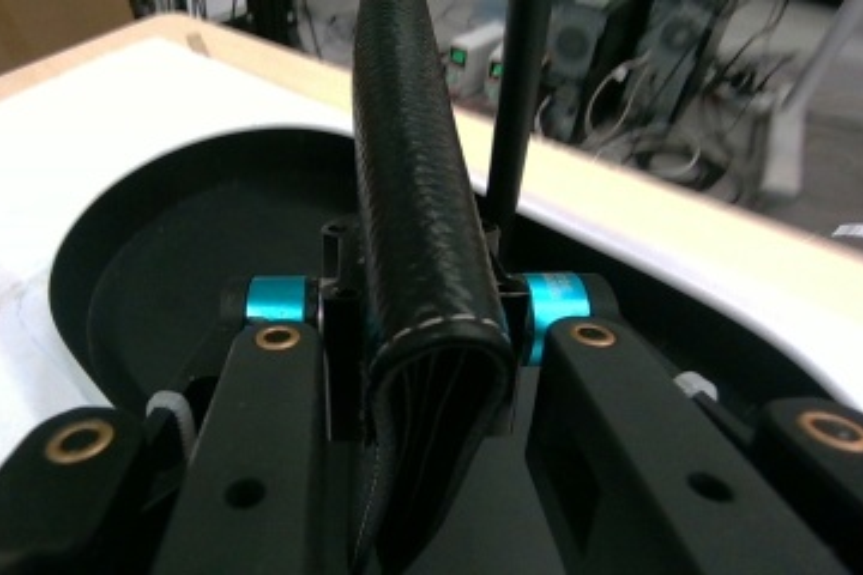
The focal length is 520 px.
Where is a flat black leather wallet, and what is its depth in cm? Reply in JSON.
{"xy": [420, 240], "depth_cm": 8.4}
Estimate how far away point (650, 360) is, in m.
0.072
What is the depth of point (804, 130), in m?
1.374
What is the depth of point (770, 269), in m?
0.227
